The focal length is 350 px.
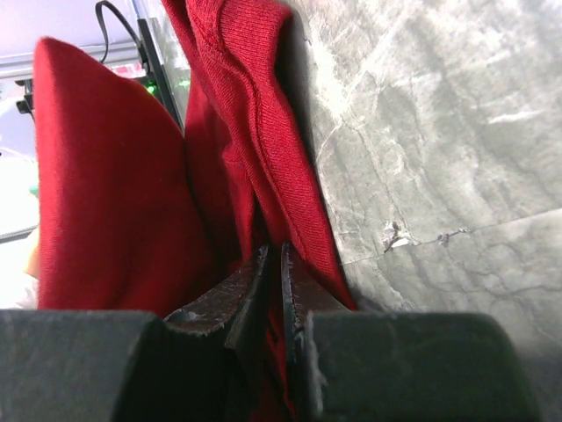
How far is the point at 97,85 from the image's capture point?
0.160 metres

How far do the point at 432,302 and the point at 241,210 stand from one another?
9.9cm

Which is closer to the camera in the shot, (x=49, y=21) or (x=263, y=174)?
(x=263, y=174)

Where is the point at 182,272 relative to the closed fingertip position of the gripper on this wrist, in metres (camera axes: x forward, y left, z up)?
(0.020, 0.047, -0.013)

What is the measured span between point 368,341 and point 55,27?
2.654 feet

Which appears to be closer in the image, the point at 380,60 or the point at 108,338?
the point at 108,338

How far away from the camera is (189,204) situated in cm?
18.6

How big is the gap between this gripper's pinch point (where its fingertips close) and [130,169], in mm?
79

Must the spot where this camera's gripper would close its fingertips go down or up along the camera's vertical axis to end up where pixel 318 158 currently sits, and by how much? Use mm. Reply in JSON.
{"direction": "up", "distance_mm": 33}

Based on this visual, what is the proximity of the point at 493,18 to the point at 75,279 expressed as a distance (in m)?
0.151

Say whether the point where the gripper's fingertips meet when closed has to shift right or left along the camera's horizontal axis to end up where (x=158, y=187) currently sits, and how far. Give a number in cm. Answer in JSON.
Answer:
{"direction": "left", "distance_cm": 6.0}

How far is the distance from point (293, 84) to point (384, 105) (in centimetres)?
4.2

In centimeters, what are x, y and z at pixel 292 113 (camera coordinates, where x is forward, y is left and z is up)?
(10.4, -0.1, 2.9)

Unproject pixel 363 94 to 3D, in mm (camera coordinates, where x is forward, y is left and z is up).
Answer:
(74, -16, 25)

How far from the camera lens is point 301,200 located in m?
0.111

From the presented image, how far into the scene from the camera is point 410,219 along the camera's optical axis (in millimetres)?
71

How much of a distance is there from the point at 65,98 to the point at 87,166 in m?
0.032

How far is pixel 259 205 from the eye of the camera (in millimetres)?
142

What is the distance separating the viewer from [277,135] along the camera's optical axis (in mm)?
109

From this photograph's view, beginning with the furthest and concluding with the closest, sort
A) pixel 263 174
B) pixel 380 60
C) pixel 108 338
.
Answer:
1. pixel 263 174
2. pixel 380 60
3. pixel 108 338

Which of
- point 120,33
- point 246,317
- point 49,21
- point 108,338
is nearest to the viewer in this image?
point 108,338

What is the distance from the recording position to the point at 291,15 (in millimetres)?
93

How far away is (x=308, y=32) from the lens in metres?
0.087

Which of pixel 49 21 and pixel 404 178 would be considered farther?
pixel 49 21

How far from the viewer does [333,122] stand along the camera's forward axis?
0.089 m

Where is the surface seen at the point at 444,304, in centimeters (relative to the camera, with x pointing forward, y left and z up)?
(6.9, -3.2, -1.9)

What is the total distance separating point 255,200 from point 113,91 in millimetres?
92
